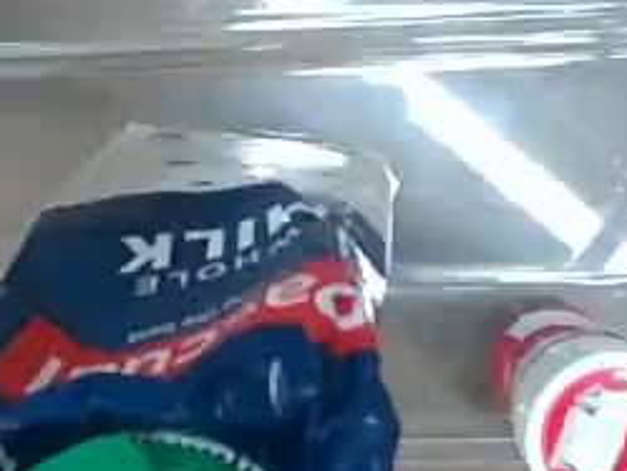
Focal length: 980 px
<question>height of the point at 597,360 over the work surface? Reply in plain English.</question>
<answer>Relative to the work surface, the height of the point at 597,360 is 11.1 cm.</answer>
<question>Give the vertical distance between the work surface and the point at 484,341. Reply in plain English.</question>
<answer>Relative to the work surface, the height of the point at 484,341 is 0.0 cm.</answer>
